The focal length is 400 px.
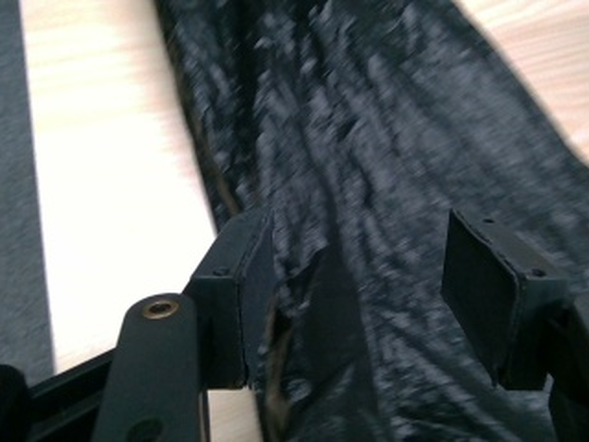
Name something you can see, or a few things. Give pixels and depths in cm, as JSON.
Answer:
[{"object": "bag", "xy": [370, 185], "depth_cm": 18.0}]

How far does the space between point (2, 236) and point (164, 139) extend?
3.20 inches

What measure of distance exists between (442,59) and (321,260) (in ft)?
0.432

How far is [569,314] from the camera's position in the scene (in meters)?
0.064

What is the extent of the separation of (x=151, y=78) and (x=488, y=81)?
186mm

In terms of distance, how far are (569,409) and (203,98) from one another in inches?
7.16

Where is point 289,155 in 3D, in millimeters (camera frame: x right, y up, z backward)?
(-2, 30, -187)

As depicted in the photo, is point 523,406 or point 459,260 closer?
point 459,260

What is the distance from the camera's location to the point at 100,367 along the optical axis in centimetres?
6.6

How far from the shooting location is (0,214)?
0.183 metres

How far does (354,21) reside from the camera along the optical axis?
0.217 metres

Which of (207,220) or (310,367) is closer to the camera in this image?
(310,367)

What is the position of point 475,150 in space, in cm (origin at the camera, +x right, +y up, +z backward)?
(8.7, 3.4, -18.5)

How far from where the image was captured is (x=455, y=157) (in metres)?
0.184

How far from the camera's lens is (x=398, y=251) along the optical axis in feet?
0.555

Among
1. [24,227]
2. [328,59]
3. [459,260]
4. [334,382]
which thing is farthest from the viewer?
[328,59]

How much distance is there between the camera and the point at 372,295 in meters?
0.162

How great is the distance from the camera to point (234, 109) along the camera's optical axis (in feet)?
0.636
